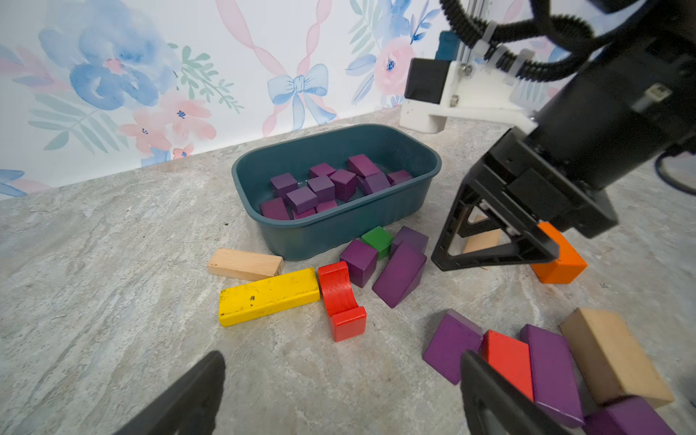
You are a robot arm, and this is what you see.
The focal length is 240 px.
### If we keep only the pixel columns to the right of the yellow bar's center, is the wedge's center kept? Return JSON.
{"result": "yes"}

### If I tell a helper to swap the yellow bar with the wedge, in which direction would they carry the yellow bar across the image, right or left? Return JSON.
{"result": "right"}

